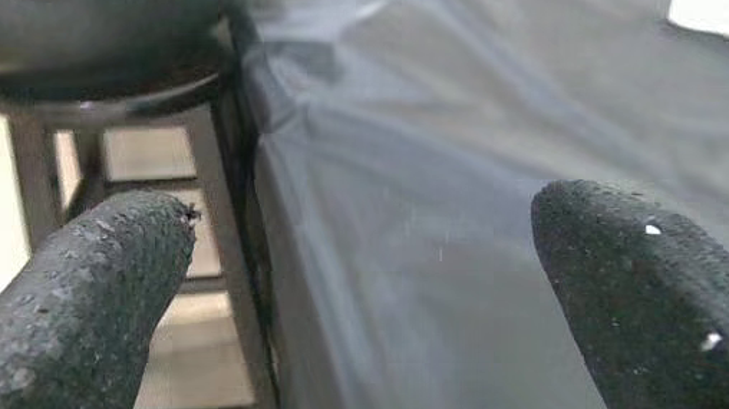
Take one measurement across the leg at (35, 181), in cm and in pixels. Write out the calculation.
True size ≈ 3.7 cm
Edge pixels: (17, 185), (58, 178)
Size in the image = √((58 - 17)² + (185 - 178)²) = 42 px
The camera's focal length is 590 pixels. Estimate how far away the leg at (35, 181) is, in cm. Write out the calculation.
Depth = focal length × true size / size in the image = 590 × 3.7 / 42 = 52.0 cm
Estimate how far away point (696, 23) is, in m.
0.484
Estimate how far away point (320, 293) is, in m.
0.232
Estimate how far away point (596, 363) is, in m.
0.084
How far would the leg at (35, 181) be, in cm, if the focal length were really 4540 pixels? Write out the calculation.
Depth = focal length × true size / size in the image = 4540 × 3.7 / 42 = 400.0 cm
